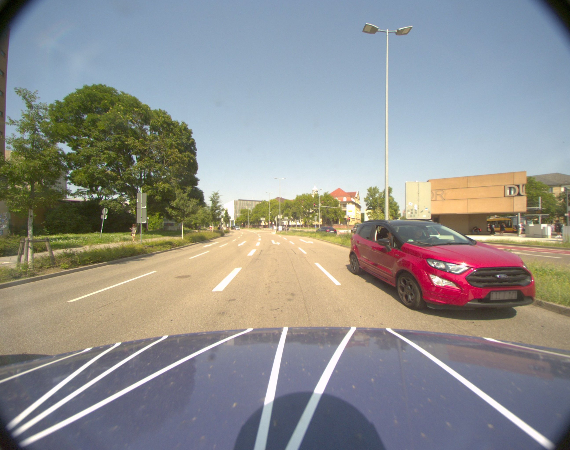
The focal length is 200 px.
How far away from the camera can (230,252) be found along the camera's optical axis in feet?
42.9

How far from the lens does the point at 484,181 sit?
965 inches

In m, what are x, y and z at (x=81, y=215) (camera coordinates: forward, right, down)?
(29.42, -30.12, -1.76)

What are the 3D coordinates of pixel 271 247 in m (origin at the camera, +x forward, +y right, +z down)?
(15.88, -1.13, 1.57)

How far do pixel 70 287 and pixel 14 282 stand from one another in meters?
1.75

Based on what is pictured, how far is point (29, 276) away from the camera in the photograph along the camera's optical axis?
6.42 meters

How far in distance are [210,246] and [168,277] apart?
35.2 feet

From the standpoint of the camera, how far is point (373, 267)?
15.7 ft

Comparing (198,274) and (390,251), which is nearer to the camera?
(390,251)

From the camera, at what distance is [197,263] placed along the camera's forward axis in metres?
9.55

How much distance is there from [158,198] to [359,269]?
2529 cm

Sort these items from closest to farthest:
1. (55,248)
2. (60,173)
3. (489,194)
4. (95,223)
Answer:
(60,173), (55,248), (489,194), (95,223)

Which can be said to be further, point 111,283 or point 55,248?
point 55,248

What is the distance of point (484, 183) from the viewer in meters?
24.5

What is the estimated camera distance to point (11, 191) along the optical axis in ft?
21.7

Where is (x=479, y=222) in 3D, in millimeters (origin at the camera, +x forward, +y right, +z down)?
(27809, 26833, -600)

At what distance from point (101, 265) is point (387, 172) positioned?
575 inches

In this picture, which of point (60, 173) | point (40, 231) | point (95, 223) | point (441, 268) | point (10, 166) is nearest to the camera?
point (441, 268)

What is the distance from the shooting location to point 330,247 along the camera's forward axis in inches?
558

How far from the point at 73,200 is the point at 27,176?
2100 millimetres

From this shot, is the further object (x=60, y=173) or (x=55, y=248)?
(x=55, y=248)

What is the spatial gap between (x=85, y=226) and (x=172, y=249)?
869 inches

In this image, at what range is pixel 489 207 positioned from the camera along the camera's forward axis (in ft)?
79.8
